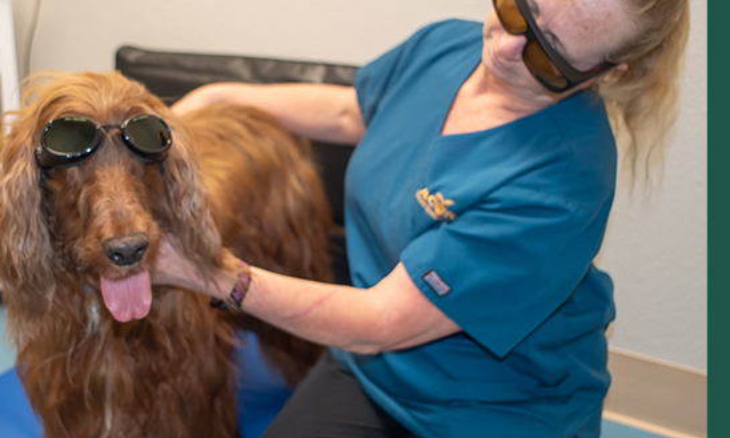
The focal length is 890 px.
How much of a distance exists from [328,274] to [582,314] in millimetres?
874

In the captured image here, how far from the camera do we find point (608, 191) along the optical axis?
200 centimetres

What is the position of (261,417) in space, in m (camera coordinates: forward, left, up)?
(2.94, 0.35, -0.67)

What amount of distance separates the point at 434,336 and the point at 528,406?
0.35 m

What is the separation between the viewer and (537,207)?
75.9 inches

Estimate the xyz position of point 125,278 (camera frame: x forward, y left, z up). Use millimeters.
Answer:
(1794, 489, -122)

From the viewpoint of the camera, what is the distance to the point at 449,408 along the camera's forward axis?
213 cm

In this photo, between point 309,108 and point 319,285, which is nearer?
point 319,285

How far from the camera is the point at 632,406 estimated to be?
10.4 feet

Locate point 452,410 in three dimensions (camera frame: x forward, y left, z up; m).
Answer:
(2.12, -0.21, -0.46)

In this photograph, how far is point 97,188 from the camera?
1721 mm

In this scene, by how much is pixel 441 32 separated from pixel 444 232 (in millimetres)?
695

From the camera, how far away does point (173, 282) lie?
1.89 m

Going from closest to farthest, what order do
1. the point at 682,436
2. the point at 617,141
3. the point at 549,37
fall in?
the point at 549,37 → the point at 617,141 → the point at 682,436

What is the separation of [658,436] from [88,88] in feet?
7.38

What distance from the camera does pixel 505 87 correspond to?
2.04 m

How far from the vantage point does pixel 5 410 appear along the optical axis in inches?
112

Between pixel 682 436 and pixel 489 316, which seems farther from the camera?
pixel 682 436

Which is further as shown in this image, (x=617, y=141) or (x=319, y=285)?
(x=617, y=141)

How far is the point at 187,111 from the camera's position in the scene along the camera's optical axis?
2626mm

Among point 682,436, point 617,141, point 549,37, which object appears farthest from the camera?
point 682,436

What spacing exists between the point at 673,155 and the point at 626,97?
0.88 meters

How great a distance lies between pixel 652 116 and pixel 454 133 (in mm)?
468
